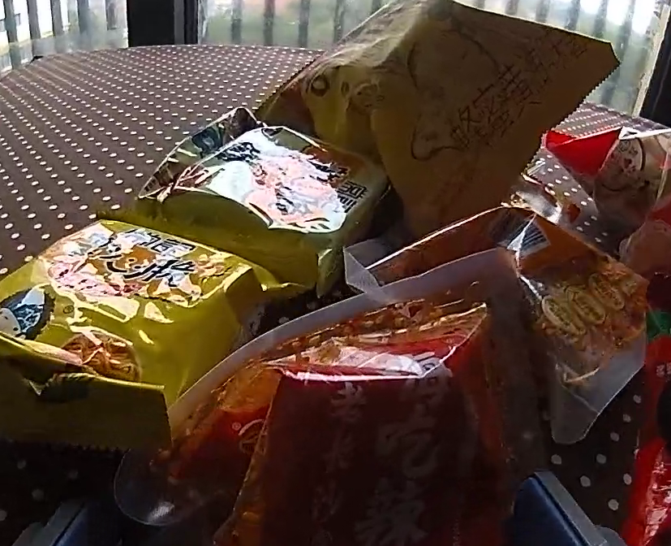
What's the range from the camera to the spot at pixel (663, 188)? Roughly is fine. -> 18cm
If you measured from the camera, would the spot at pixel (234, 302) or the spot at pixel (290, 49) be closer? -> the spot at pixel (234, 302)
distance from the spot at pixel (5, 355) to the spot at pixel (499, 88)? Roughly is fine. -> 20cm
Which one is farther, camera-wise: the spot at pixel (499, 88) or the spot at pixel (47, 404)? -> the spot at pixel (499, 88)
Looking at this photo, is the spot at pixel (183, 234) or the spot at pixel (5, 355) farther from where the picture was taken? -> the spot at pixel (183, 234)
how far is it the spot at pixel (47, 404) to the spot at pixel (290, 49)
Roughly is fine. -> 46cm
